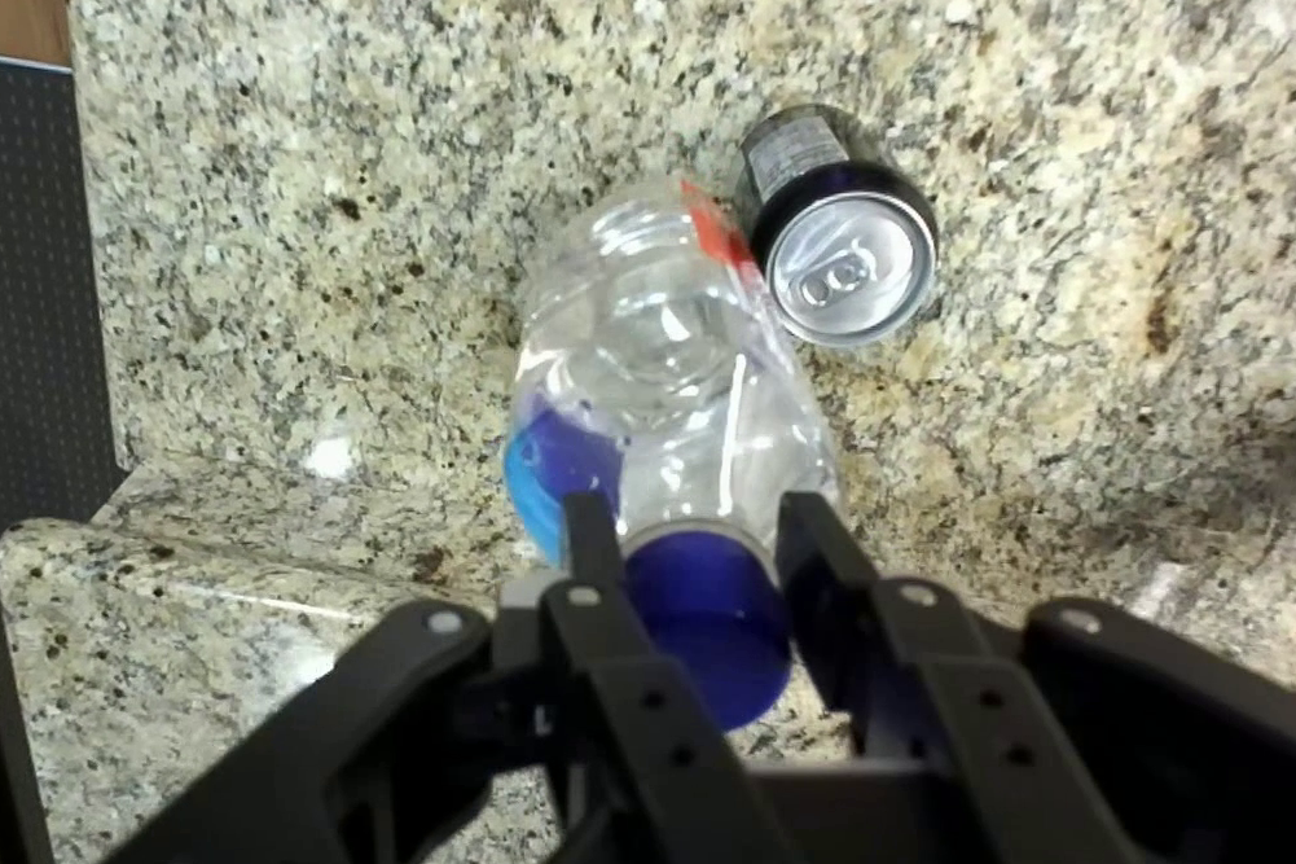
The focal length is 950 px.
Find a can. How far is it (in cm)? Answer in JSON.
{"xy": [838, 215], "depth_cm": 30.8}
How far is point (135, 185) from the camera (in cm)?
45.6
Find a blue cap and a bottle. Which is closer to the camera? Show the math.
Blue cap: pixel (706, 597), depth ≈ 15.5 cm
Bottle: pixel (664, 409), depth ≈ 19.3 cm
Depths: 15.5 < 19.3
Answer: blue cap
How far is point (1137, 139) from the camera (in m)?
0.397
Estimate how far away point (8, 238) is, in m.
1.419
